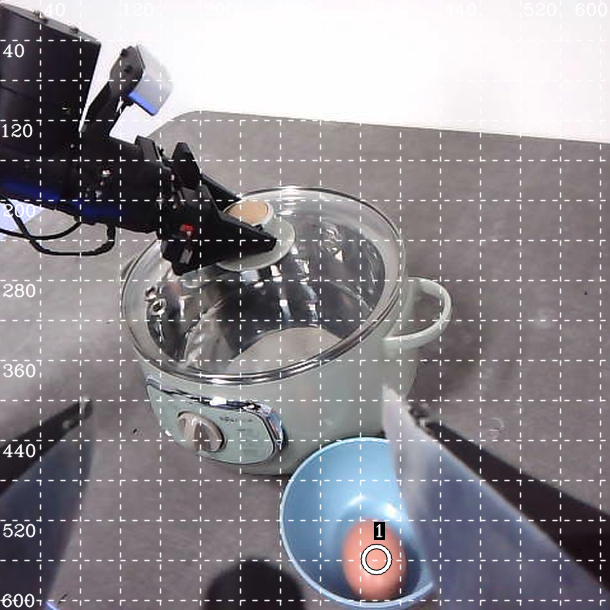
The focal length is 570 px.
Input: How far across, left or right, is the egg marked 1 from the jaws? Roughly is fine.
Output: Probably 0.09 metres right.
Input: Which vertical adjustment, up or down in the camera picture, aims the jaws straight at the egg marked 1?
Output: Down, in its own frame.
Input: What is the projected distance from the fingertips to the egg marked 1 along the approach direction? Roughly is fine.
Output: Still 0.18 metres.
